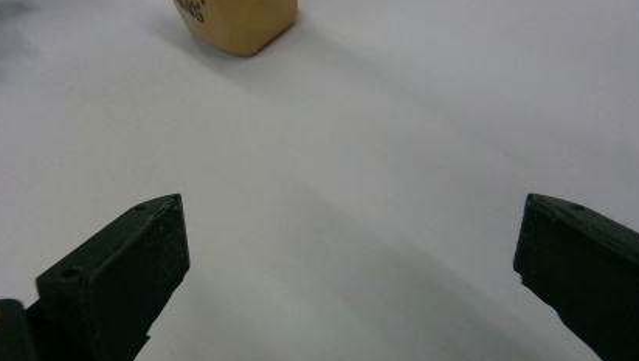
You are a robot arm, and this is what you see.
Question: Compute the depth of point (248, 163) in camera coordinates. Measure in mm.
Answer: 174 mm

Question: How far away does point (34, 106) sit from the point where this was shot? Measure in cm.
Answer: 22.4 cm

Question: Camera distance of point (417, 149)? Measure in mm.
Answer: 165 mm

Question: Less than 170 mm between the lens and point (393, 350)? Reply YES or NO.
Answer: YES

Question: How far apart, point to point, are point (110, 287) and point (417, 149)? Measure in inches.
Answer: 5.5 in

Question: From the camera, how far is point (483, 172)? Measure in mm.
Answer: 154 mm

